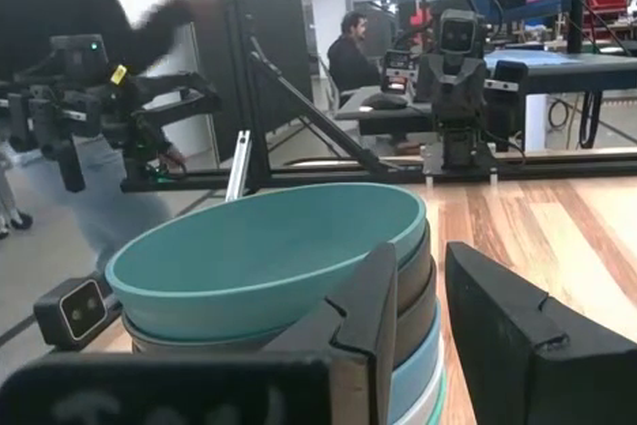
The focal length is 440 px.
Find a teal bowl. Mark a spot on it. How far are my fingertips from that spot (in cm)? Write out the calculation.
Where the fingertips would meet: pixel (420, 257), depth ≈ 10.9 cm
Teal bowl: pixel (219, 277), depth ≈ 25.9 cm
Forward = object depth - fingertip depth = 25.9 - 10.9 = 15.0 cm
Right of the fingertips ≈ -10.3 cm
Down from the fingertips ≈ 3.7 cm
Straight-line distance = √(forward² + right² + down²) = √(15.0² + (-10.3)² + 3.7²) = 18.6 cm
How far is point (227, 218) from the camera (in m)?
0.274
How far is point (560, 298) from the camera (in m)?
0.417
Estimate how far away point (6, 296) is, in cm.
208.5
